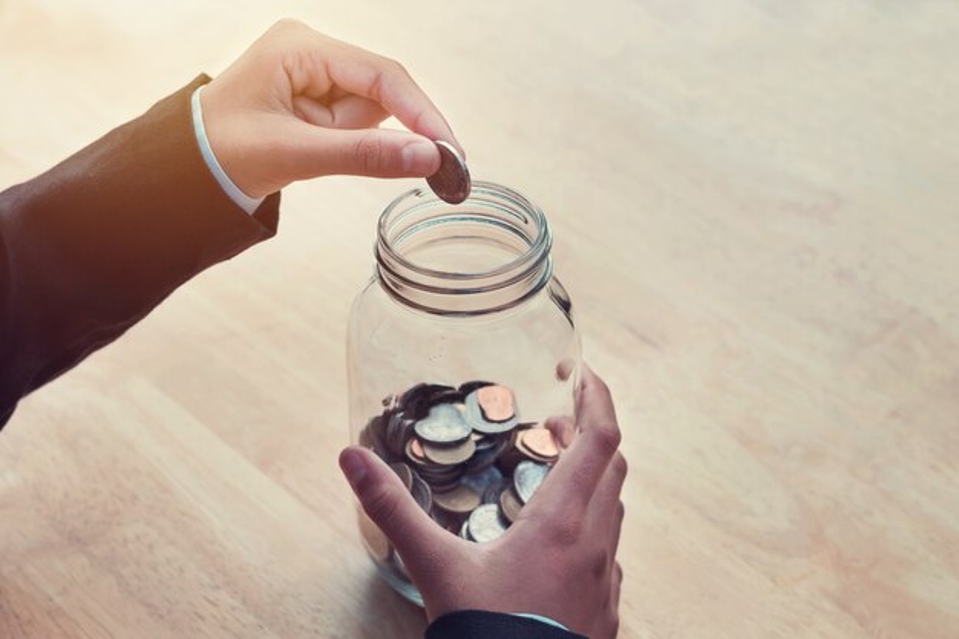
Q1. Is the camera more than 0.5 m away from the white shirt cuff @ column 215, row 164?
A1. Yes.

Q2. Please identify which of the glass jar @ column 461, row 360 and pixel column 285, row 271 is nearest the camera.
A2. The glass jar @ column 461, row 360.

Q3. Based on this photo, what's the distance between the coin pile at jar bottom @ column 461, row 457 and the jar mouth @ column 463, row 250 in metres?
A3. 0.086 m.

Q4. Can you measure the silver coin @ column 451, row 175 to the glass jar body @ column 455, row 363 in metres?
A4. 0.092 m.

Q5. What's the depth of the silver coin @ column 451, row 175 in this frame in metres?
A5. 0.639 m.

